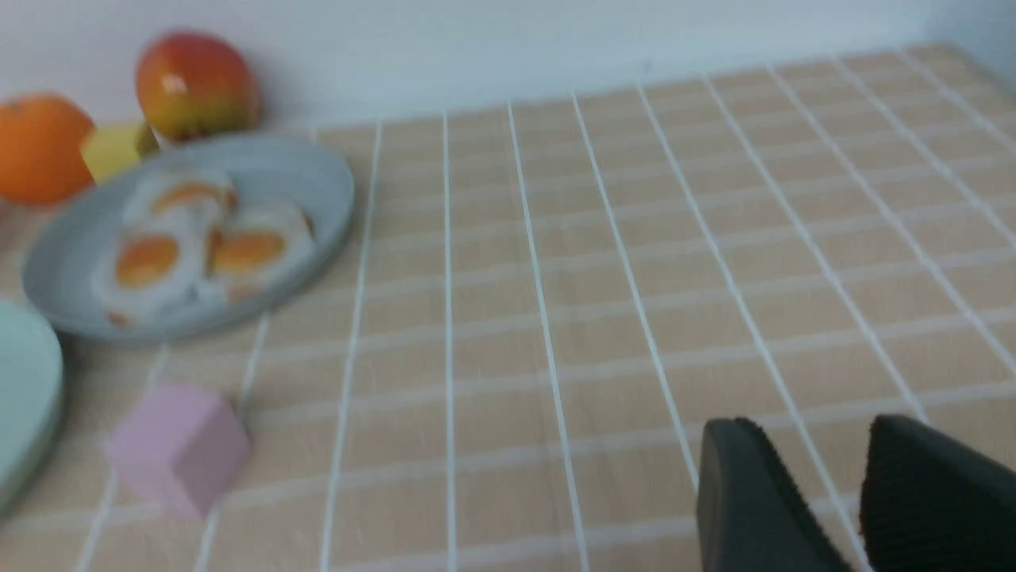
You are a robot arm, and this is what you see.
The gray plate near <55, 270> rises 0.018m from the work surface.
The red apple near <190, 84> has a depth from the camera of 0.479m.
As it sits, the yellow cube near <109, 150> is 0.039m tall.
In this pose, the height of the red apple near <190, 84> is 0.074m.
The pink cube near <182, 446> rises 0.035m from the work surface.
